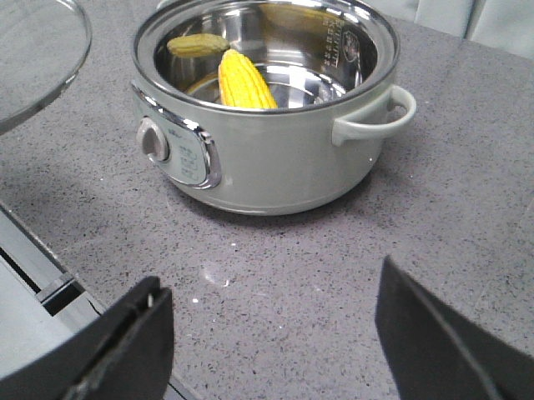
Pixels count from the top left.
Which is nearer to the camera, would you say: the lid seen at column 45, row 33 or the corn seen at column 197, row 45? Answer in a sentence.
When the lid seen at column 45, row 33 and the corn seen at column 197, row 45 are compared by distance to the camera, the closer is the lid.
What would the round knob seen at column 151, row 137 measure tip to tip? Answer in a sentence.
Along its longest axis, the round knob seen at column 151, row 137 measures 38mm.
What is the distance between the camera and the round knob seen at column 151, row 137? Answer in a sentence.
The round knob seen at column 151, row 137 is at a depth of 344mm.
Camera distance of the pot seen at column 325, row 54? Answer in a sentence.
The z-distance from the camera to the pot seen at column 325, row 54 is 452mm.
